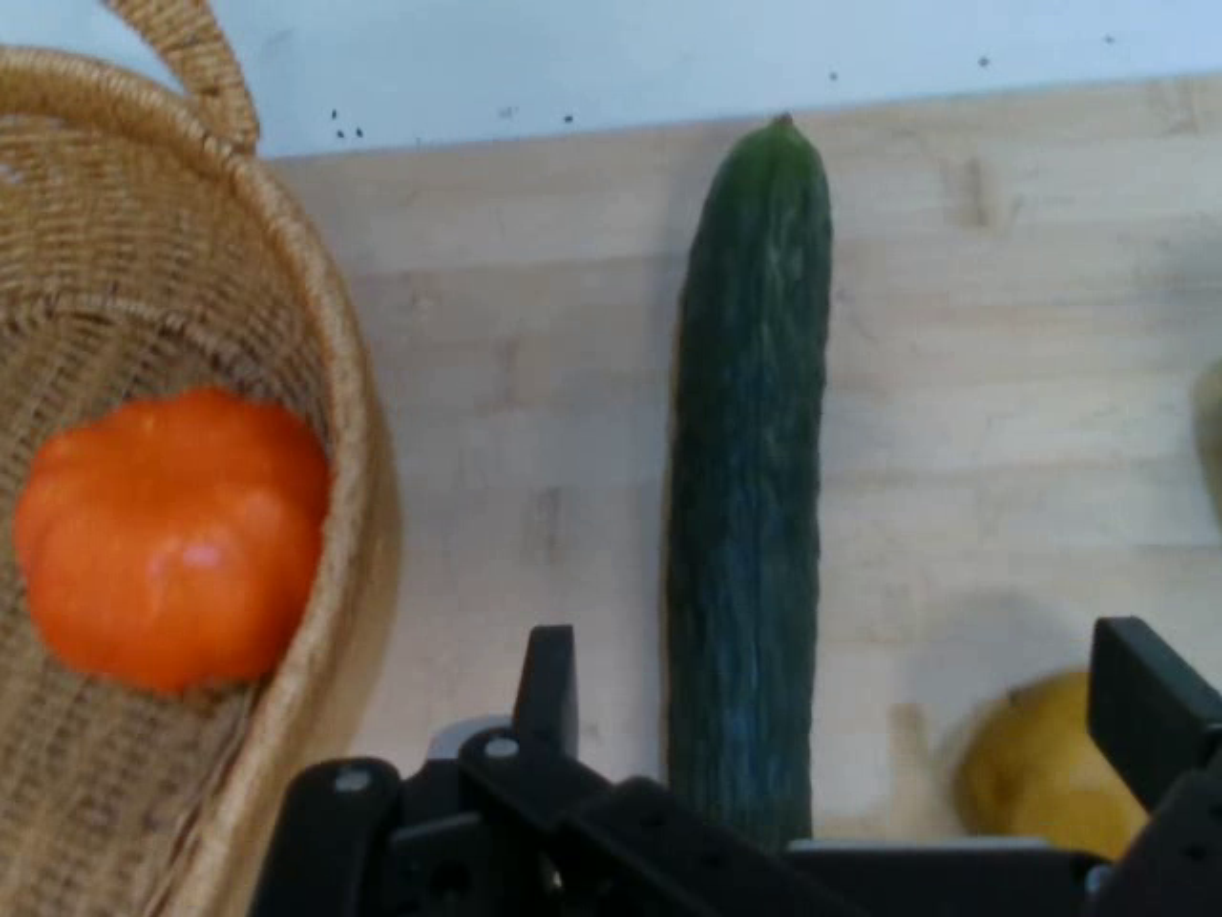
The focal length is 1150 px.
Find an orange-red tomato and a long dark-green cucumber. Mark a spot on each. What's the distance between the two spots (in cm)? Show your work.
Orange-red tomato: pixel (174, 537), depth ~ 27.3 cm
Long dark-green cucumber: pixel (745, 518), depth ~ 28.3 cm
Offset in the image plane ~ 13.6 cm
Depth offset = 28.3 - 27.3 = 1.0 cm
Straight-line distance = sqrt(offset in the image plane**2 + depth offset**2) = sqrt(13.6**2 + 1.0**2) = 13.6 cm
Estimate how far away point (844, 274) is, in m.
0.35
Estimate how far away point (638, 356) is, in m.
0.35
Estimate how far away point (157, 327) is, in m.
0.37
